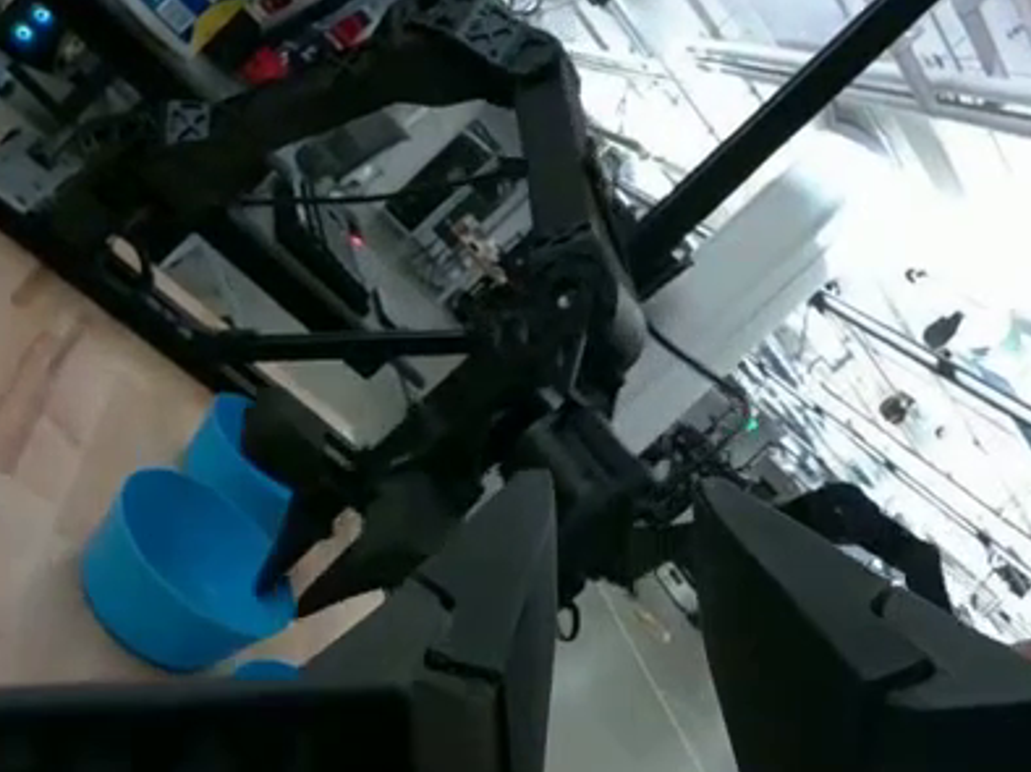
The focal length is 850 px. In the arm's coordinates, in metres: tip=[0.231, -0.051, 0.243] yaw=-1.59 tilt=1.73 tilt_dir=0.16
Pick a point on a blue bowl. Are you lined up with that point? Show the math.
Blue bowl: at (174, 553)
Going straight down, the gripper lands: below the picture
Gap right in the picture ≈ -0.056 m
Gap up in the picture ≈ 0.318 m
Picture right, in the arm's axes = (cos(yaw), sin(yaw)) = (cos(-1.59), sin(-1.59)) = (-0.019, -1.000)
Picture up, in the arm's axes = (-sin(yaw), cos(yaw)) = (1.000, -0.019)
Move = gap right × picture right + gap up × picture up = -0.056 × (-0.019, -1.000) + 0.318 × (1.000, -0.019) = (0.319, 0.050) m
New position = tip + move = (0.231, -0.051) + (0.319, 0.050) = (0.550, -0.001) m
Distance to move = √(0.319² + 0.050²) = 0.323 m
Lined up (within 0.02 m)? 0.323 ≥ 0.02, so no
